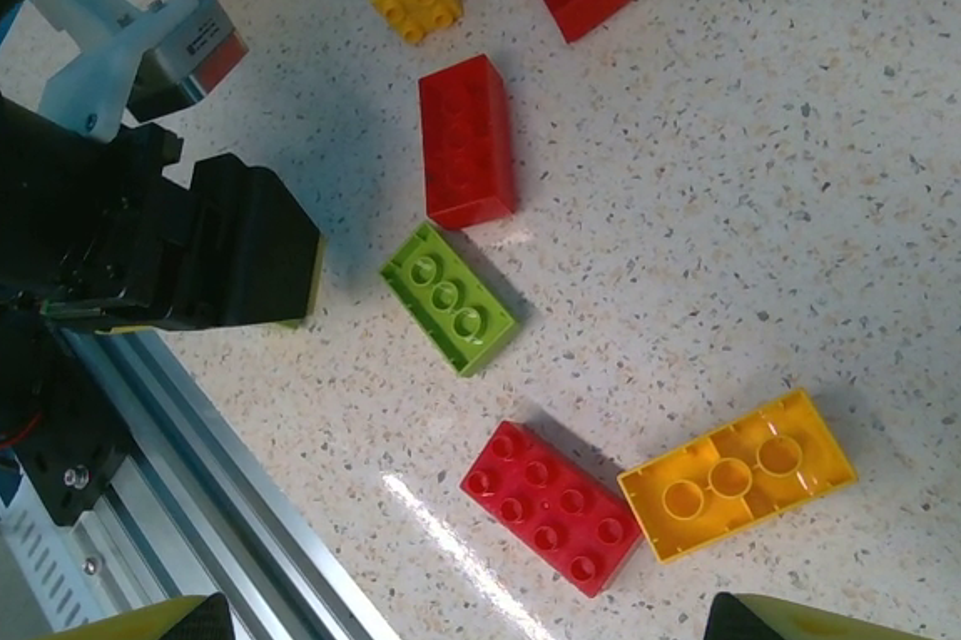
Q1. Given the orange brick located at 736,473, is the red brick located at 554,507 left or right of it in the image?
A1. Left.

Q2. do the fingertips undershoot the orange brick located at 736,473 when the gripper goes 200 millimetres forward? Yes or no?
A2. No.

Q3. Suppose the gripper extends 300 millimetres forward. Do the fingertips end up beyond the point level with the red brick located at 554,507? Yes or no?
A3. Yes.

